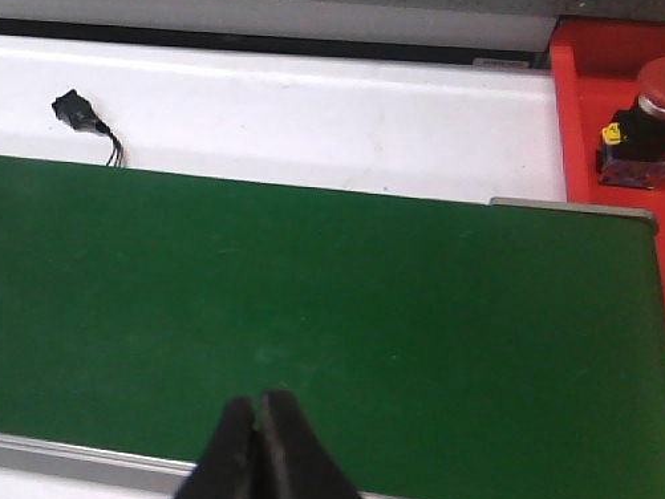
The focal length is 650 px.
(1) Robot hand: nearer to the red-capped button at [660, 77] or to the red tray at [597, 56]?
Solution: That would be the red-capped button.
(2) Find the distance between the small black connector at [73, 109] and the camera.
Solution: About 0.456 m from the camera.
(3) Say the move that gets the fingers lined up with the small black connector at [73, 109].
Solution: That's 0.127 m left and 0.015 m up.
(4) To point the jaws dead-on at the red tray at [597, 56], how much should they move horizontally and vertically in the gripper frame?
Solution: It's 0.228 m right and 0.050 m up in the gripper's frame.
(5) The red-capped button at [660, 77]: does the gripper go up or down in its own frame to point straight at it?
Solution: The gripper should go up.
